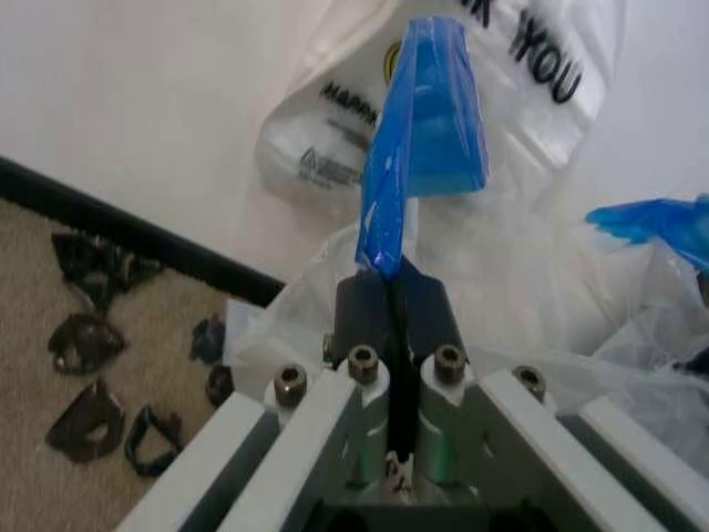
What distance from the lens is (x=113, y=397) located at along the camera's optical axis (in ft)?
1.388

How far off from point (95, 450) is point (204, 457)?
42.9 centimetres

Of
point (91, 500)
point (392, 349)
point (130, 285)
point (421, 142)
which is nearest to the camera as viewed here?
point (392, 349)

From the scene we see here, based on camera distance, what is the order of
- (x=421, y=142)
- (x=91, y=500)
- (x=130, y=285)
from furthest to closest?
1. (x=130, y=285)
2. (x=91, y=500)
3. (x=421, y=142)

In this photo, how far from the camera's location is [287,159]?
404mm

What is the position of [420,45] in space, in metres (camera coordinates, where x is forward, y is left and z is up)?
(0.132, -0.025, 0.062)

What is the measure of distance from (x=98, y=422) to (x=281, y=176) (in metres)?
0.295

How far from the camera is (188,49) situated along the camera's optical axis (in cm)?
38.1

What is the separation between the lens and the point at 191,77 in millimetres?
396

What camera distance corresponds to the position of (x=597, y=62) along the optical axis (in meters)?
0.373

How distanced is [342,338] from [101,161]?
47.9 cm

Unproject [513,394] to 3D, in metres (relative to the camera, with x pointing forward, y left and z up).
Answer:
(0.073, -0.033, -0.019)

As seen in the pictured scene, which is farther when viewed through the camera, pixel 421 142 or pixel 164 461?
pixel 164 461

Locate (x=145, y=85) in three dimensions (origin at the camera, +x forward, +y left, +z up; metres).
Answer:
(0.398, 0.233, 0.154)

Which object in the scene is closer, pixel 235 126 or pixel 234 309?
pixel 235 126

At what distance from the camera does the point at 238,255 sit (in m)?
0.537

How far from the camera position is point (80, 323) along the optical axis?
17.34 inches

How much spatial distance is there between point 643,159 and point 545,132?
0.204m

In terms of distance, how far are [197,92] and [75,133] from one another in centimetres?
15.8

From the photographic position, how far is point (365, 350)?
0.299 ft

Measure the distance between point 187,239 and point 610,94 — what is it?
57.4cm

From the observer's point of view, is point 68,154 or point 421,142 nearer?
point 421,142

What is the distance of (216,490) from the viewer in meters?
0.063
